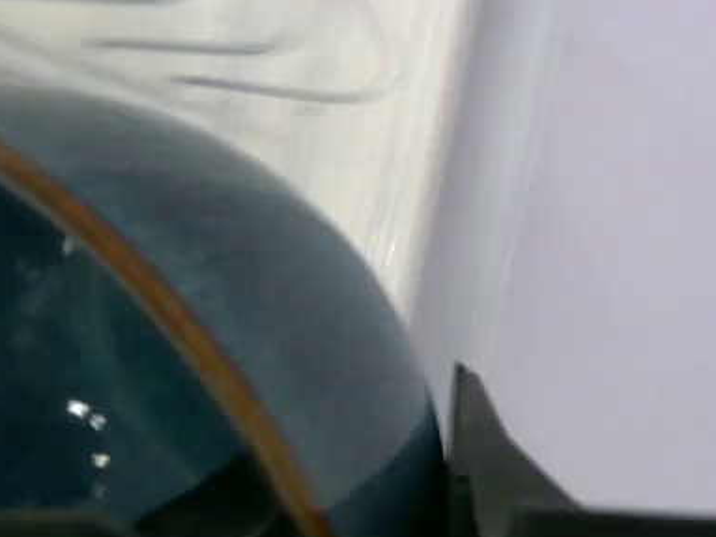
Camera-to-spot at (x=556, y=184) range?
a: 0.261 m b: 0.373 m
b
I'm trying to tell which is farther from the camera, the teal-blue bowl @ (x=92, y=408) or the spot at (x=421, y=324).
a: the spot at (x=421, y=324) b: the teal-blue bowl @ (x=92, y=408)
a
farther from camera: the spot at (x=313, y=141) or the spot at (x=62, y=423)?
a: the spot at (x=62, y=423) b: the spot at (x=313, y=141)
b
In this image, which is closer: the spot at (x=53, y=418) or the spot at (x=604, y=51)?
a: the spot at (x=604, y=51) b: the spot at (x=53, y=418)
b
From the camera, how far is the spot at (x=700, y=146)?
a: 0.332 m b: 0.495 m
a
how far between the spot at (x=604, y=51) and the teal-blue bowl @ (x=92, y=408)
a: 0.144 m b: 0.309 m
b
